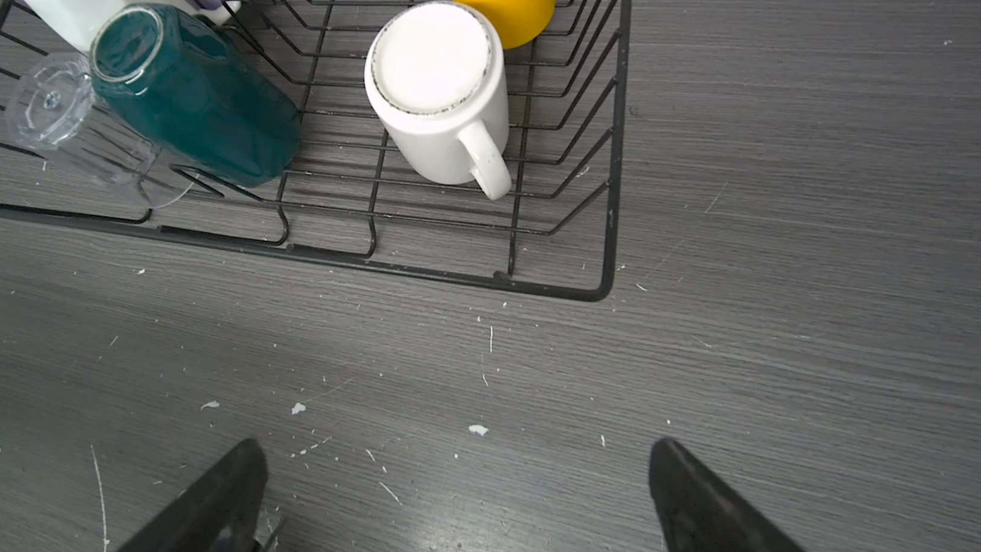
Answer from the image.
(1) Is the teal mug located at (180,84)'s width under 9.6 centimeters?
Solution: Yep
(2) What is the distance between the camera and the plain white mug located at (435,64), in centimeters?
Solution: 22.6 centimeters
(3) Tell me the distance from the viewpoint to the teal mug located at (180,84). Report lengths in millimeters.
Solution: 227 millimeters
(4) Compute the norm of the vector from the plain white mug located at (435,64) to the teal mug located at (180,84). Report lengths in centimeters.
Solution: 14.4 centimeters
